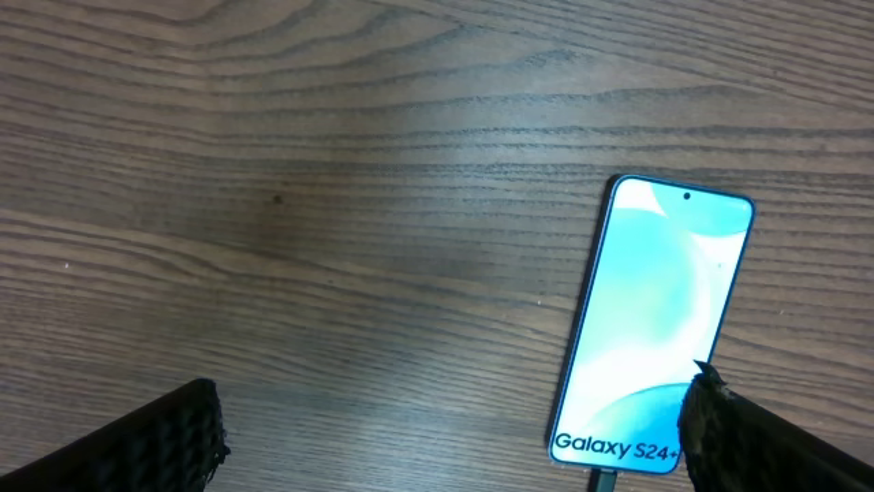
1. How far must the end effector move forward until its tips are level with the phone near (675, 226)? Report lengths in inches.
5.1 inches from the fingertips.
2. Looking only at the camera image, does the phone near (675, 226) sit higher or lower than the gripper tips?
The phone near (675, 226) is higher in the camera image.
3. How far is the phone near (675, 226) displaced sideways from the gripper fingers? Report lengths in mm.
Close to 118 millimetres to the right.
